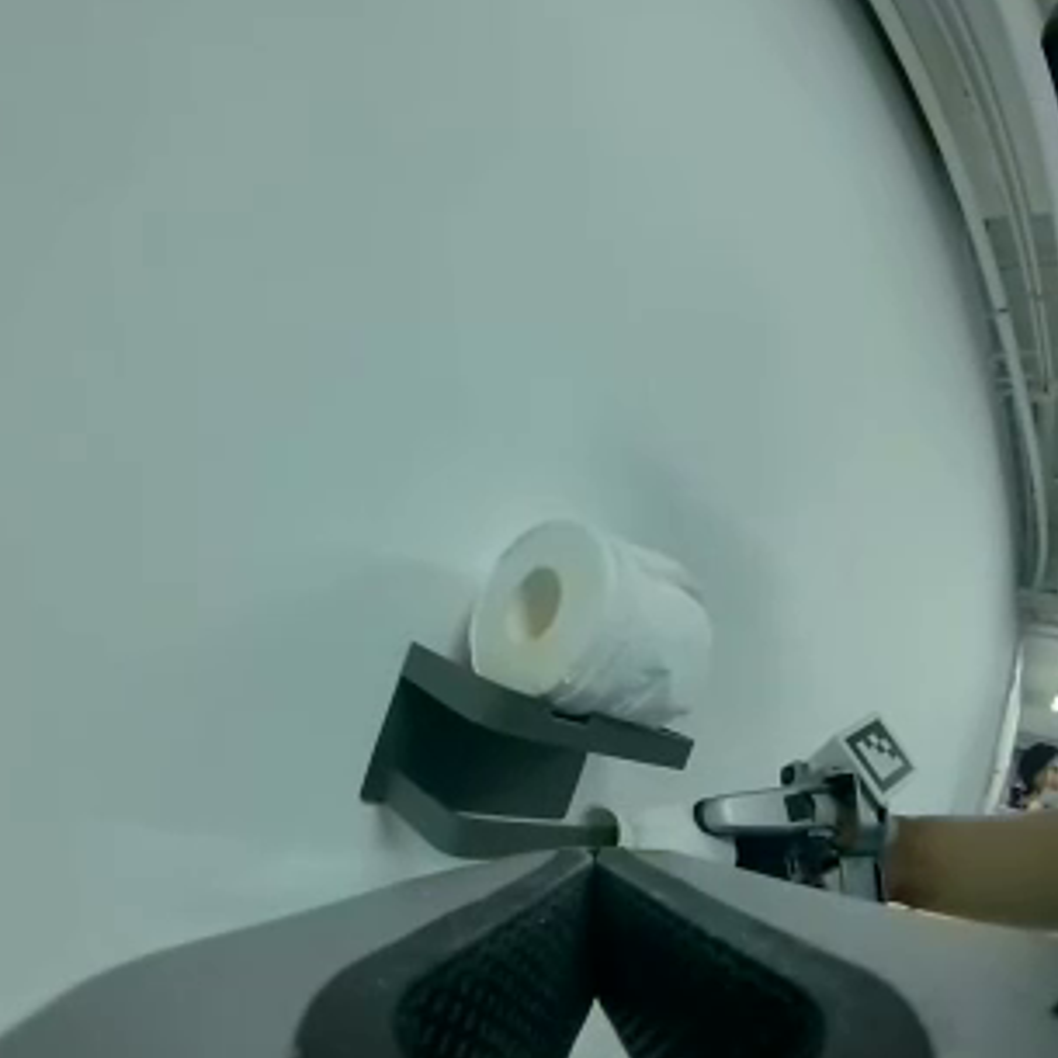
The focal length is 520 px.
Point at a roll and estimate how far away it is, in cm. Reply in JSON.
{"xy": [577, 626], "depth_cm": 24.5}
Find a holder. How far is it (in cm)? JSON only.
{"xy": [483, 751], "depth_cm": 33.0}
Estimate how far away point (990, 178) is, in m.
0.947
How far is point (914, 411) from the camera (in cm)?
88.6
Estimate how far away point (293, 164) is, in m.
0.205
